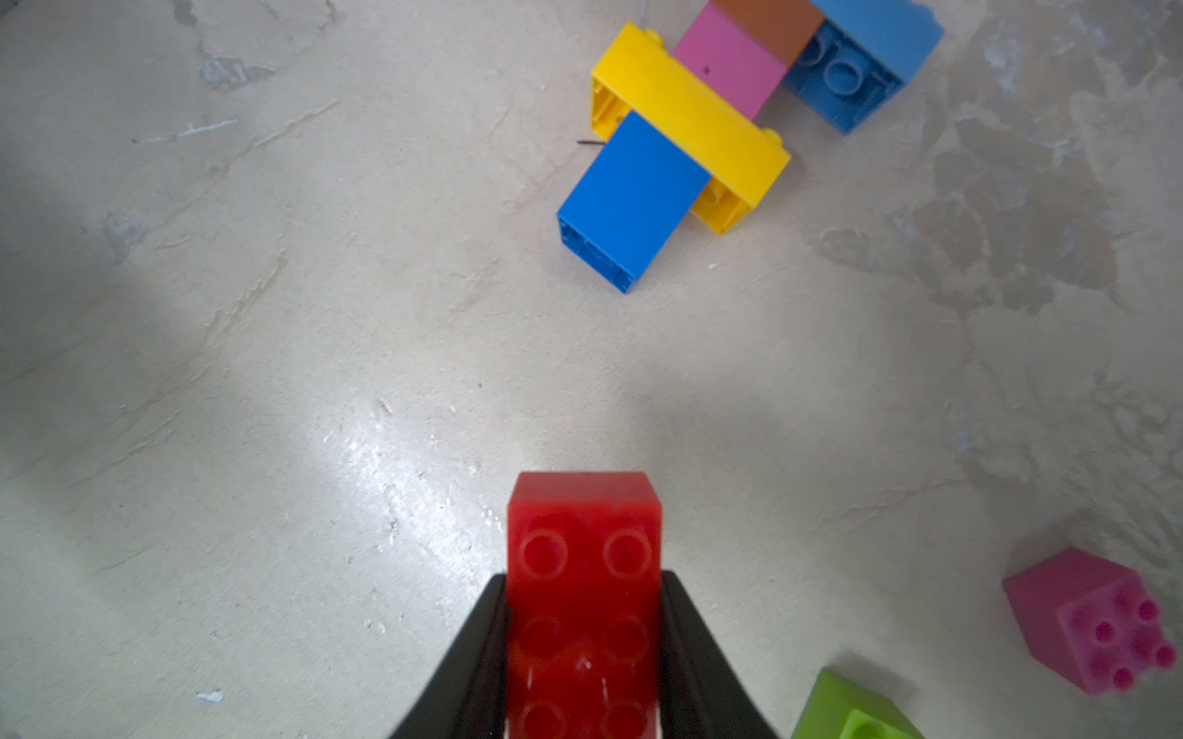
### I want to know how far the pink brick located at (729, 60) is from the green brick located at (848, 712). Round it. Say it as you would aloud.
twenty-one centimetres

### How long is the pink brick located at (729, 60) at its longest point? Round it. Say it as you would aloud.
three centimetres

### How far is the green brick located at (848, 712) from me, looking through this camera? Round it. Say it as you would aloud.
fifteen centimetres

### For this image, determine the depth of the pink brick located at (729, 60). Round it. Say it as you would aloud.
thirteen centimetres

### Looking at the picture, what's the actual width of the pink brick located at (729, 60)? Round it. Say it as you would aloud.
two centimetres

